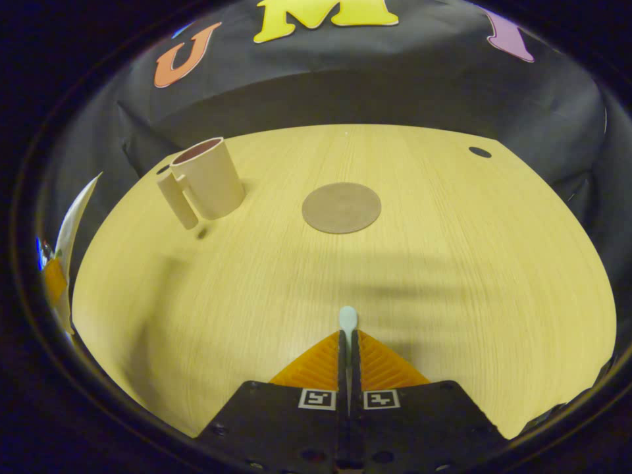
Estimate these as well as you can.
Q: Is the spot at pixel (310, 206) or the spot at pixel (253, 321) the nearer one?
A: the spot at pixel (253, 321)
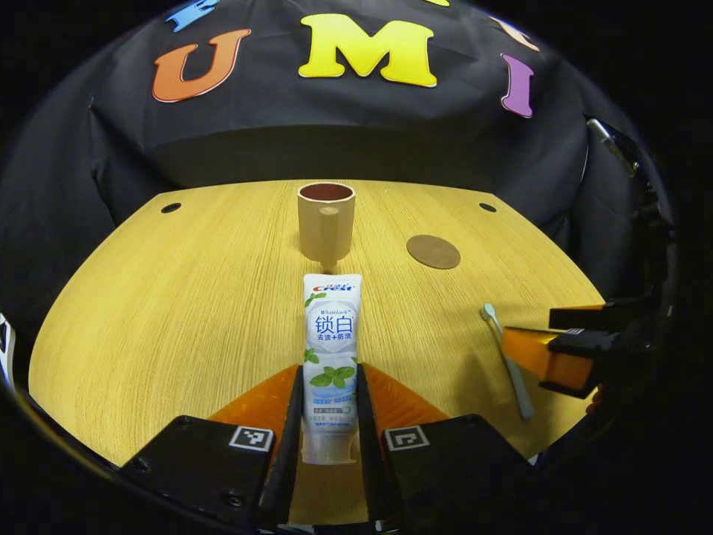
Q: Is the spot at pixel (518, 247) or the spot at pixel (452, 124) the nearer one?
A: the spot at pixel (518, 247)
